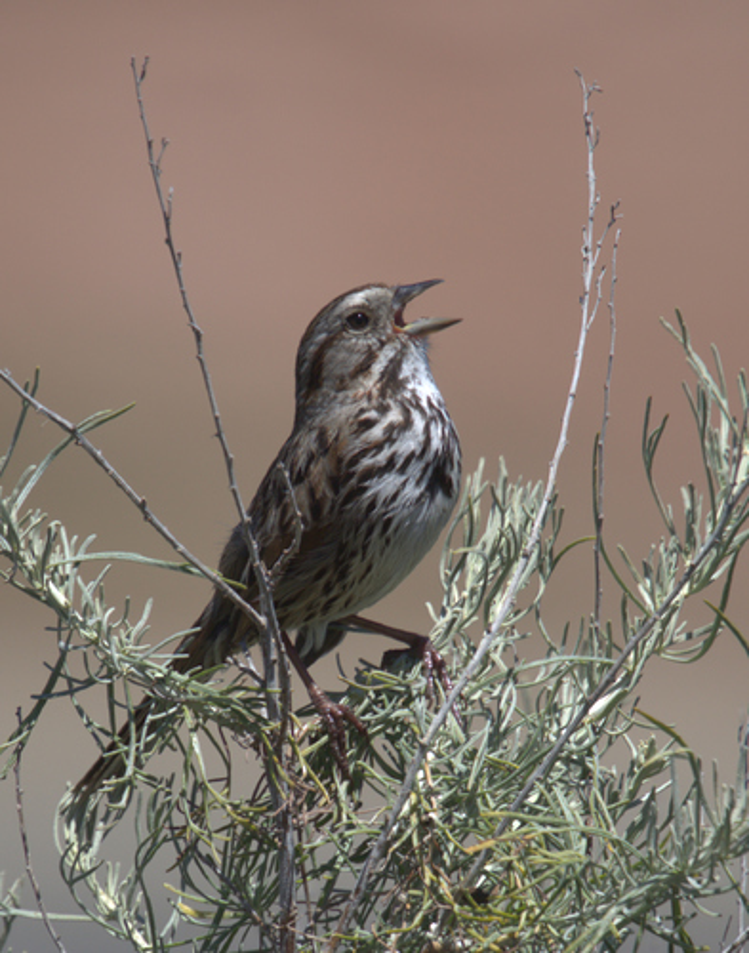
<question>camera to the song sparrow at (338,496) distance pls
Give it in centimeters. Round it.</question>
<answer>37 centimeters</answer>
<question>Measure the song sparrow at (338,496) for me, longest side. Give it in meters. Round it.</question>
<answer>0.14 meters</answer>
